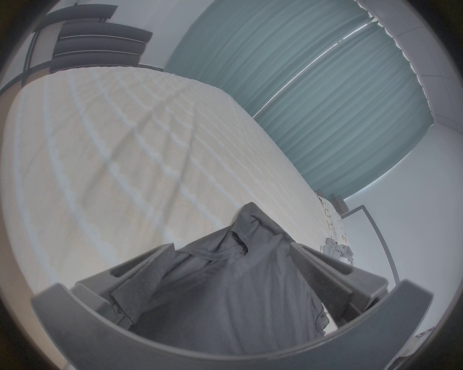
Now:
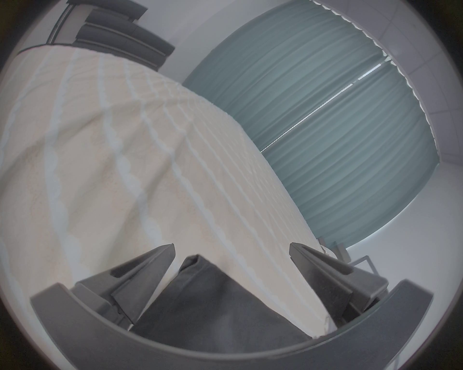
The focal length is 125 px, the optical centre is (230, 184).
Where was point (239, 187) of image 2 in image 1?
[234, 143]
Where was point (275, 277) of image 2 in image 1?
[264, 194]
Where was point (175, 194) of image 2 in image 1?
[200, 147]
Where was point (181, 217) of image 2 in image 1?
[206, 156]
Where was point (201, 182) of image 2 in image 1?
[211, 141]
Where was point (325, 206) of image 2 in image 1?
[320, 160]
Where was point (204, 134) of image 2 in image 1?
[205, 112]
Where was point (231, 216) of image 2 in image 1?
[230, 158]
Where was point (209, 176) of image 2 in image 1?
[215, 138]
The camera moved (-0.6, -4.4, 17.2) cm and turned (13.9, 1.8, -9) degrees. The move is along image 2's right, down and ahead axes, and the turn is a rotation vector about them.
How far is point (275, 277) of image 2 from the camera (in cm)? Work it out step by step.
In image 1: (264, 194)
Lens distortion: too large to triangulate
Estimated depth: about 20.9 cm
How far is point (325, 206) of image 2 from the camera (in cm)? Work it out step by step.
In image 1: (320, 160)
Lens distortion: too large to triangulate
Estimated depth: about 122.8 cm
